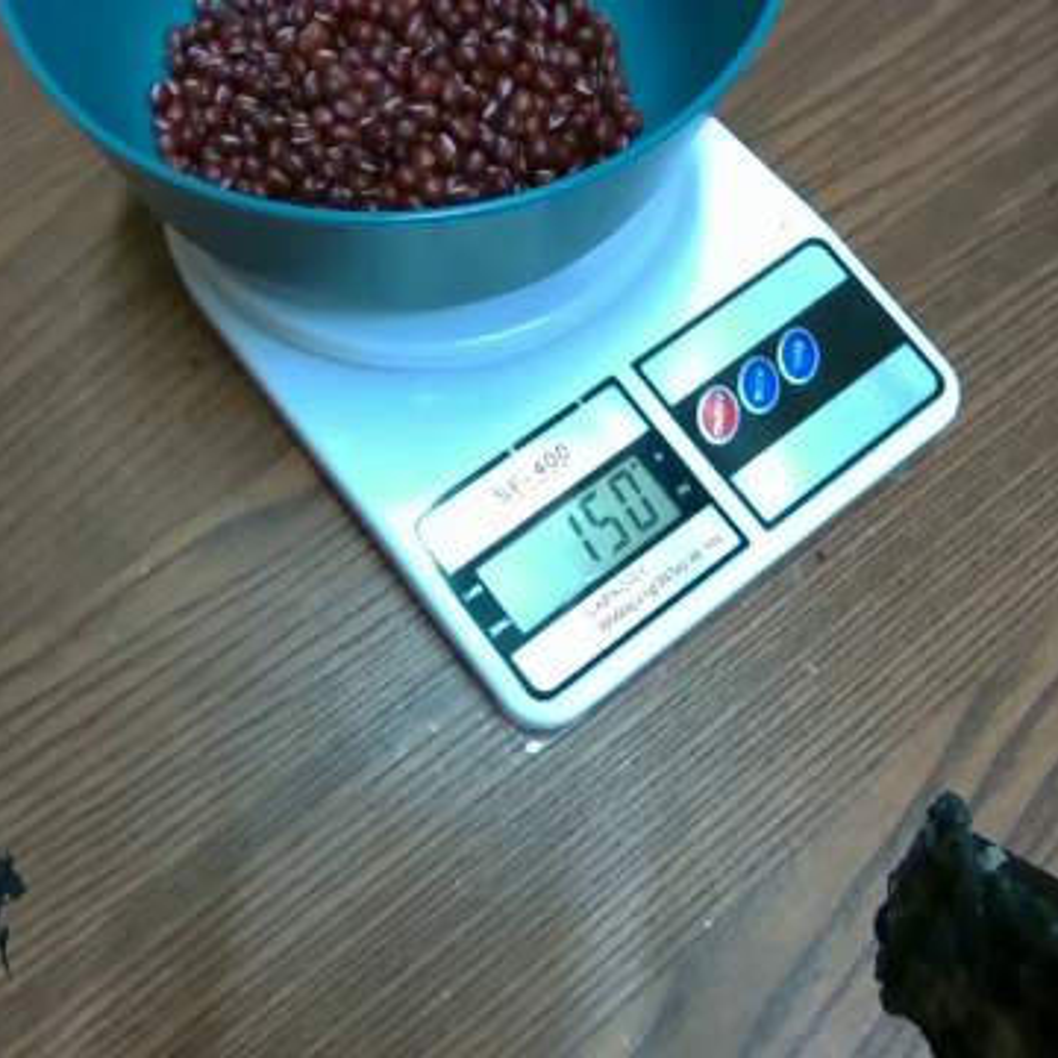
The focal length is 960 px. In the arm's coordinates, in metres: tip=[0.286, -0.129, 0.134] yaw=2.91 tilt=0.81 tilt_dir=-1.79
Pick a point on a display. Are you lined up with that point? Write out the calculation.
Display: at (609, 527)
Where the gripper would land, going straight down: (463, 879)
Error right in the image ≈ 0.037 m
Error up in the image ≈ 0.084 m
Image right, in the arm's axes = (cos(yaw), sin(yaw)) = (cos(2.91), sin(2.91)) = (-0.973, 0.230)
Image up, in the arm's axes = (-sin(yaw), cos(yaw)) = (-0.230, -0.973)
Move = error right × image right + error up × image up = 0.037 × (-0.973, 0.230) + 0.084 × (-0.230, -0.973) = (-0.055, -0.073) m
New position = tip + move = (0.286, -0.129) + (-0.055, -0.073) = (0.231, -0.202) m
Distance to move = √((-0.055)² + (-0.073)²) = 0.091 m
Lined up (within 0.02 m)? 0.091 ≥ 0.02, so no
